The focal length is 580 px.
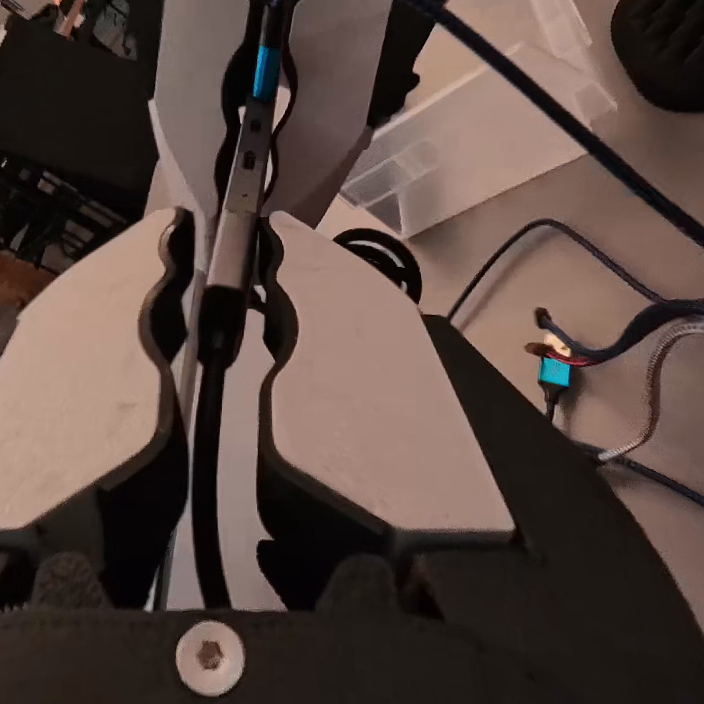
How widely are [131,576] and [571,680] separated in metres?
0.337

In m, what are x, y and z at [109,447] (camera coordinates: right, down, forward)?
(-0.031, 0.012, 0.071)

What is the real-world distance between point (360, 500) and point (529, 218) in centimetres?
33.2

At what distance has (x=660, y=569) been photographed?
0.073m

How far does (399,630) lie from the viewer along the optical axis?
59mm

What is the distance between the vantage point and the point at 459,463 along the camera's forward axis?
7.8 cm

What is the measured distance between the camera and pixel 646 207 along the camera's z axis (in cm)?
33.1

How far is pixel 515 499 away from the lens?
0.076 meters

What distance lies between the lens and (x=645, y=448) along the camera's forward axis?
293mm

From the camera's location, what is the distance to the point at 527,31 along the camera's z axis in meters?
0.434

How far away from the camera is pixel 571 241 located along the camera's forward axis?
34.9 centimetres

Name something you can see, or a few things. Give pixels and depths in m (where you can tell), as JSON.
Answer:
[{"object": "clear plastic bin", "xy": [472, 104]}, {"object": "grey table", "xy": [688, 160], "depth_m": 0.327}, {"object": "slim grey hub", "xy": [237, 223], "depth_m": 0.115}, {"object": "blue usb-c plug", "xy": [265, 69], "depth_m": 0.148}]

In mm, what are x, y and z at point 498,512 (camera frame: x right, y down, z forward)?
(15, 17, 74)
